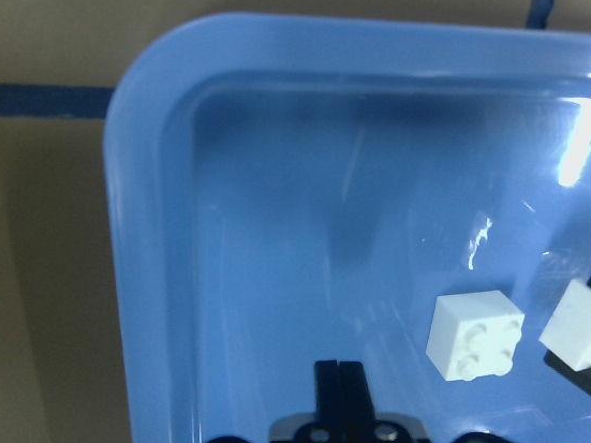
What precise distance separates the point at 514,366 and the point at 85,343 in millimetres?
204

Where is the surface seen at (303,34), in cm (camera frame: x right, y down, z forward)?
(0.2, -4.9, 12.9)

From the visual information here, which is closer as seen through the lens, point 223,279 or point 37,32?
point 37,32

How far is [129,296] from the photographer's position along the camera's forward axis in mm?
148

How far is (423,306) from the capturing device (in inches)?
8.70

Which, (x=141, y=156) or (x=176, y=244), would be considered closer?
(x=141, y=156)

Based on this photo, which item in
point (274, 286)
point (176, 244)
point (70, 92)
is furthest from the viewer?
point (274, 286)

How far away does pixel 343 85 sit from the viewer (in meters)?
0.167

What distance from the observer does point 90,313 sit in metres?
0.184

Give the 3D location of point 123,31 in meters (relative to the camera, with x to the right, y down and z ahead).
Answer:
(-0.051, -0.056, 0.147)

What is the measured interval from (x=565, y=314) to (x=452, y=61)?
0.128 meters

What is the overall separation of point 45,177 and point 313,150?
0.089 metres

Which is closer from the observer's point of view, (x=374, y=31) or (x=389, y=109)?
(x=374, y=31)

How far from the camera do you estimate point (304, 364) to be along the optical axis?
0.219 metres

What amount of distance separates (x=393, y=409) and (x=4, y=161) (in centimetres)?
20.0

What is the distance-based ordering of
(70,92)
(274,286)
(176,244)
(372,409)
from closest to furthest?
(372,409)
(70,92)
(176,244)
(274,286)

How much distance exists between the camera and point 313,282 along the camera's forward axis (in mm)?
201

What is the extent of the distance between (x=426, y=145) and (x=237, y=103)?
73 mm

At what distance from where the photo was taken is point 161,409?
0.558 feet

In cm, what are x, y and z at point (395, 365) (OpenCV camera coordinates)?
(4.7, 6.7, 23.3)

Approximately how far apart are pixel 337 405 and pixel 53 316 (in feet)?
0.368

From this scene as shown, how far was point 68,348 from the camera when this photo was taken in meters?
0.188

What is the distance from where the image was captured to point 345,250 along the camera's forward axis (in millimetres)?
198
